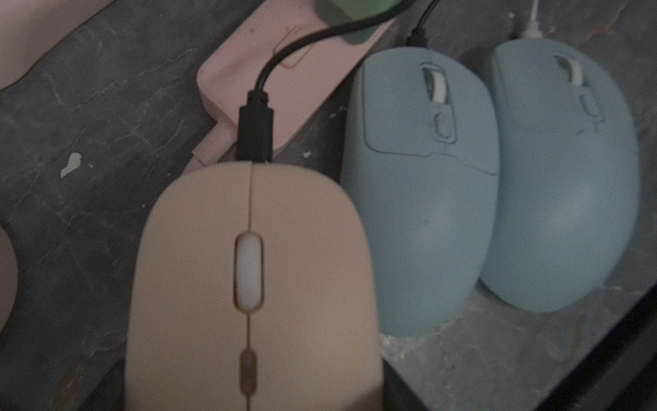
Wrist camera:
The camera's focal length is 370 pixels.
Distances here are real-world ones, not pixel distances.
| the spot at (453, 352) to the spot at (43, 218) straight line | 17.9cm |
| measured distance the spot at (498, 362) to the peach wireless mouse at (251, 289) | 13.9cm |
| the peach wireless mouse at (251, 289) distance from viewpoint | 8.0cm |
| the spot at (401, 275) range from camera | 14.3cm |
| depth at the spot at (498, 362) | 18.2cm |
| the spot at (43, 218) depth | 13.8cm |
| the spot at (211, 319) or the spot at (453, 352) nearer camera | The spot at (211, 319) |
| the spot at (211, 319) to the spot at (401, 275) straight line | 8.1cm |
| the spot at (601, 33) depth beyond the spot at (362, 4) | 9.1cm |
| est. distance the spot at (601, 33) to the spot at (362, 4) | 15.7cm |
